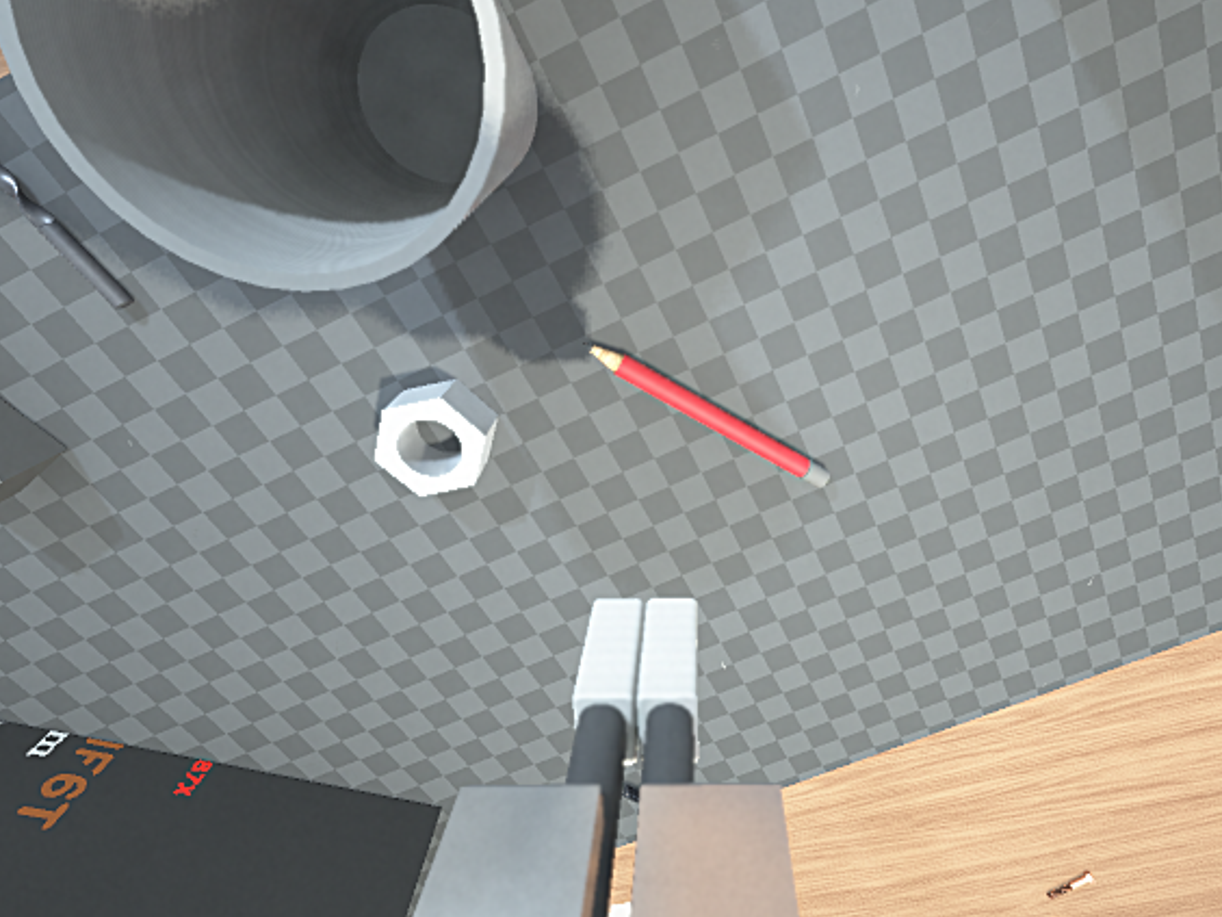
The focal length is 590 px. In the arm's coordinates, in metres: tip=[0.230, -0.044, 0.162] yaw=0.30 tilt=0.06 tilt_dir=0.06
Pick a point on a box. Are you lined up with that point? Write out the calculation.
Box: at (144, 855)
Where the gripper would land: (651, 414)
Error right in the picture ~ -0.195 m
Error up in the picture ~ -0.157 m
Picture right, in the arm's axes = (cos(yaw), sin(yaw)) = (cos(0.30), sin(0.30)) = (0.955, 0.296)
Picture up, in the arm's axes = (-sin(yaw), cos(yaw)) = (-0.296, 0.955)
Move = error right * picture right + error up * picture up = -0.195 * (0.955, 0.296) + (-0.157) * (-0.296, 0.955) = (-0.140, -0.208) m
New position = tip + move = (0.230, -0.044) + (-0.140, -0.208) = (0.090, -0.252) m
Distance to move = sqrt((-0.140)**2 + (-0.208)**2) = 0.251 m
Lined up (within 0.02 m)? 0.251 >= 0.02, so no
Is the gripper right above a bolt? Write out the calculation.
Bolt: at (1073, 885)
Where the gripper would land: (651, 414)
Error right in the picture ~ 0.216 m
Error up in the picture ~ -0.283 m
Picture right, in the arm's axes = (cos(yaw), sin(yaw)) = (cos(0.30), sin(0.30)) = (0.955, 0.296)
Picture up, in the arm's axes = (-sin(yaw), cos(yaw)) = (-0.296, 0.955)
Move = error right * picture right + error up * picture up = 0.216 * (0.955, 0.296) + (-0.283) * (-0.296, 0.955) = (0.290, -0.206) m
New position = tip + move = (0.230, -0.044) + (0.290, -0.206) = (0.520, -0.250) m
Distance to move = sqrt(0.290**2 + (-0.206)**2) = 0.356 m
Lined up (within 0.02 m)? 0.356 >= 0.02, so no
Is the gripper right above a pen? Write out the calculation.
Pen: at (711, 417)
Where the gripper would land: (651, 414)
Error right in the picture ~ 0.021 m
Error up in the picture ~ 0.002 m
Picture right, in the arm's axes = (cos(yaw), sin(yaw)) = (cos(0.30), sin(0.30)) = (0.955, 0.296)
Picture up, in the arm's axes = (-sin(yaw), cos(yaw)) = (-0.296, 0.955)
Move = error right * picture right + error up * picture up = 0.021 * (0.955, 0.296) + 0.002 * (-0.296, 0.955) = (0.019, 0.008) m
New position = tip + move = (0.230, -0.044) + (0.019, 0.008) = (0.249, -0.036) m
Distance to move = sqrt(0.019**2 + 0.008**2) = 0.021 m
Lined up (within 0.02 m)? 0.021 >= 0.02, so no
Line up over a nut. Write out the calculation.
Nut: at (425, 458)
Where the gripper would land: (651, 414)
Error right in the picture ~ -0.077 m
Error up in the picture ~ -0.010 m
Picture right, in the arm's axes = (cos(yaw), sin(yaw)) = (cos(0.30), sin(0.30)) = (0.955, 0.296)
Picture up, in the arm's axes = (-sin(yaw), cos(yaw)) = (-0.296, 0.955)
Move = error right * picture right + error up * picture up = -0.077 * (0.955, 0.296) + (-0.010) * (-0.296, 0.955) = (-0.071, -0.032) m
New position = tip + move = (0.230, -0.044) + (-0.071, -0.032) = (0.159, -0.076) m
Distance to move = sqrt((-0.071)**2 + (-0.032)**2) = 0.078 m
Lined up to begin with (within 0.02 m)? 0.078 >= 0.02, so no
